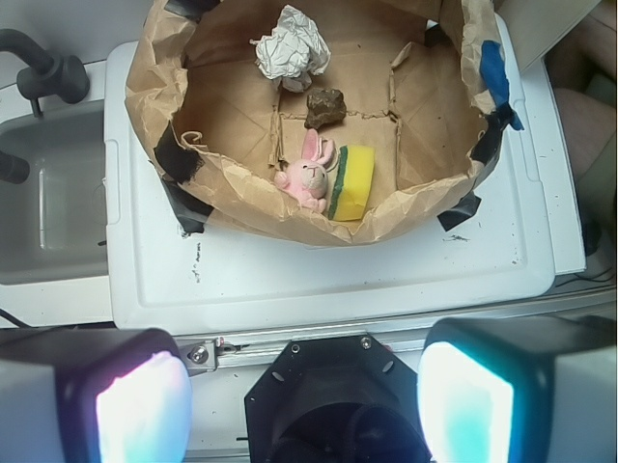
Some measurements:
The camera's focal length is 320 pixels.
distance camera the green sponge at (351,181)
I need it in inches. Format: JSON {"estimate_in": 9.9}
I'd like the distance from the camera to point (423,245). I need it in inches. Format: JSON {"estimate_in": 11.2}
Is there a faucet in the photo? Yes, there is.
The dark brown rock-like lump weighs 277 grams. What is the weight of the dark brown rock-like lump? It weighs 277 grams.
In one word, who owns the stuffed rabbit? Unknown
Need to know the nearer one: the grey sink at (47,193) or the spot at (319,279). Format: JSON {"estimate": "spot at (319,279)"}
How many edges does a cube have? A cube has twelve edges.
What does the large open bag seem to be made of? It seems to be made of brown paper.
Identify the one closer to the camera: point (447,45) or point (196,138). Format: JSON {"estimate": "point (196,138)"}
